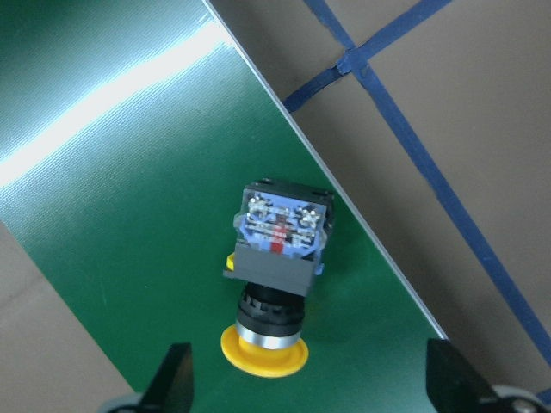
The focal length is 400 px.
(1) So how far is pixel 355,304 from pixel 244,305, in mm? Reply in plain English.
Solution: Roughly 54 mm in a straight line.
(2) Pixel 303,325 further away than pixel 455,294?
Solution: No.
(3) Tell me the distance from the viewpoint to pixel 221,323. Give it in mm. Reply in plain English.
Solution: Close to 202 mm.
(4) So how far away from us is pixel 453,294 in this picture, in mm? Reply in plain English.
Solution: Roughly 251 mm from the viewpoint.
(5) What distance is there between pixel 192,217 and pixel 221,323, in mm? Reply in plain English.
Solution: Best guess: 56 mm.
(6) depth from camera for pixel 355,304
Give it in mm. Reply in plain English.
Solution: It's 189 mm away.
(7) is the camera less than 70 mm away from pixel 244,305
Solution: No.
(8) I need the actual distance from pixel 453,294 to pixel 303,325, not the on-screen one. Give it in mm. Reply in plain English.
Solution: Around 112 mm, point to point.
